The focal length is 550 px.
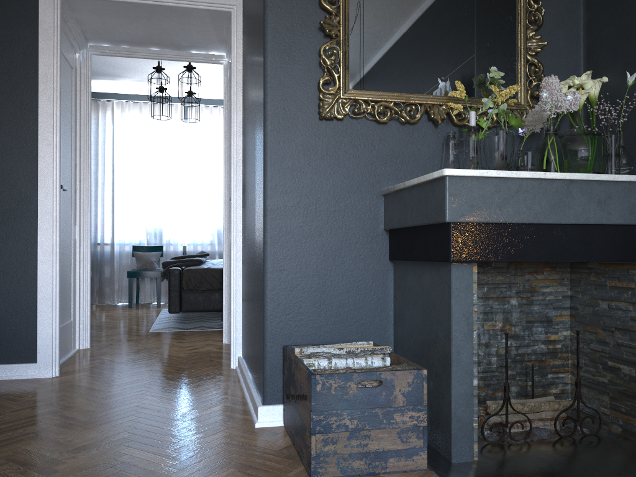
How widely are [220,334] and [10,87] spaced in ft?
8.12

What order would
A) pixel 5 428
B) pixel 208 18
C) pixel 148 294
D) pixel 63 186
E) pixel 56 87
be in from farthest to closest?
pixel 148 294, pixel 208 18, pixel 63 186, pixel 56 87, pixel 5 428

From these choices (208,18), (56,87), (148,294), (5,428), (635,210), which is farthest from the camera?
(148,294)

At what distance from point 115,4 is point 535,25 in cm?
246

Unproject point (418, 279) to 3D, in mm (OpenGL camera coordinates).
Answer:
(384, -124, -2096)

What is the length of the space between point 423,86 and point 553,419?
146 centimetres

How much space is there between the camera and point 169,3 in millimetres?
3275

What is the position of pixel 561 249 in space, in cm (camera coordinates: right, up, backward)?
(83, -1, -188)

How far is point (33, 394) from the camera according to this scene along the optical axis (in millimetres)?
2718

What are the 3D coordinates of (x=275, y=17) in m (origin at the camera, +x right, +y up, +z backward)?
(-0.18, 0.95, -2.27)

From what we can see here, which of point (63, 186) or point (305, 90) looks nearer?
point (305, 90)

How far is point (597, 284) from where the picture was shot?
2.33 meters

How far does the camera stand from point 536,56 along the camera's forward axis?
99.5 inches

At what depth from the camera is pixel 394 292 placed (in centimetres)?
235

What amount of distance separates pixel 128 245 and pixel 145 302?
824 millimetres

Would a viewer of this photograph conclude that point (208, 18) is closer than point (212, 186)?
Yes

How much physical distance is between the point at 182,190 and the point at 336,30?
5.80m

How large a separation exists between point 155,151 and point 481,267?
619 centimetres

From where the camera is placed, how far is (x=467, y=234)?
5.93 ft

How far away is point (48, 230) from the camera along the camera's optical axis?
3.09m

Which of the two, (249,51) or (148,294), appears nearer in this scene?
(249,51)

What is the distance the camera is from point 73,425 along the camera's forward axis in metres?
2.24

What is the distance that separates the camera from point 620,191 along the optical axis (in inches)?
75.3
